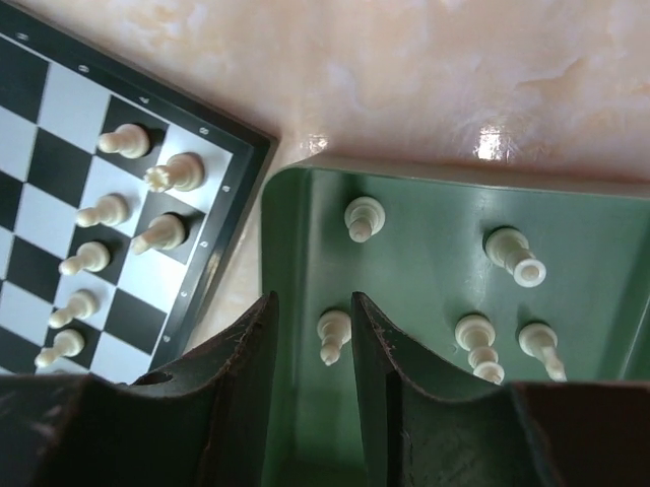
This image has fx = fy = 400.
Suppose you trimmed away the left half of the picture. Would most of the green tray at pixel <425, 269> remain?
yes
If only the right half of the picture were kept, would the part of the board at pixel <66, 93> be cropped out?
yes
